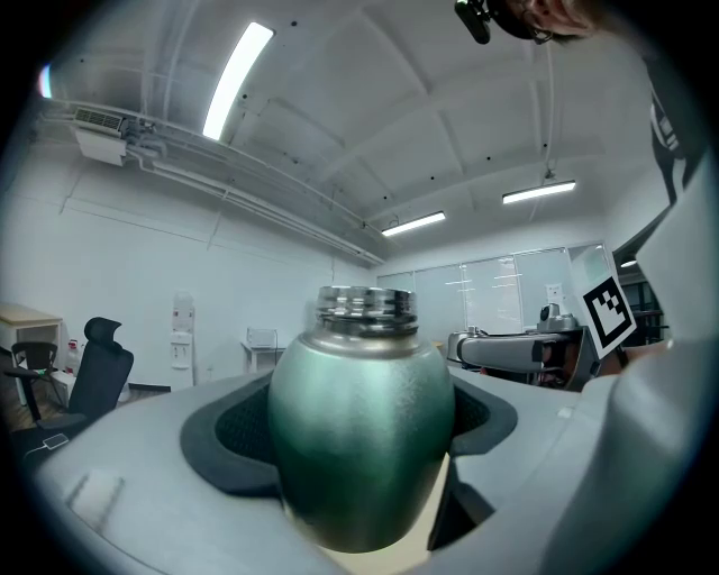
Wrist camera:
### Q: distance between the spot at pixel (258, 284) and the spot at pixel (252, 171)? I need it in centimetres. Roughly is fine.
I'd say 185 centimetres.

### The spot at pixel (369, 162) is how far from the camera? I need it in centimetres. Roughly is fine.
Its depth is about 245 centimetres.

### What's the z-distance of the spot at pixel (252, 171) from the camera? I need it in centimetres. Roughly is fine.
Around 214 centimetres.

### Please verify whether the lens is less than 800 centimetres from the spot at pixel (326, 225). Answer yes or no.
yes

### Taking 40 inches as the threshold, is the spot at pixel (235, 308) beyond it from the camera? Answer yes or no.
yes

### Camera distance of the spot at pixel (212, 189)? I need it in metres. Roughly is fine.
That's 1.60 metres.

